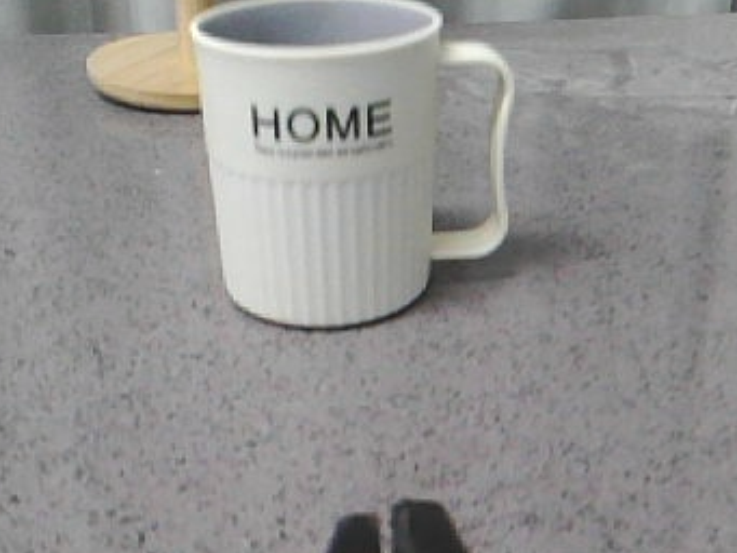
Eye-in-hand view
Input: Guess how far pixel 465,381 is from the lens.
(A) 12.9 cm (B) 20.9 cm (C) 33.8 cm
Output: C
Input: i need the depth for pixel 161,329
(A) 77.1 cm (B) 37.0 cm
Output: B
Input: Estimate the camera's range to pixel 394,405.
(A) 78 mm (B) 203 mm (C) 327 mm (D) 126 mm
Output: C
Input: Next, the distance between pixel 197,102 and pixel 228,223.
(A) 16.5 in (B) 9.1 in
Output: B
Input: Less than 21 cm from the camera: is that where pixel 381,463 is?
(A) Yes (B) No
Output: B
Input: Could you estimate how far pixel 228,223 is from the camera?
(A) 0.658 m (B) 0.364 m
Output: B
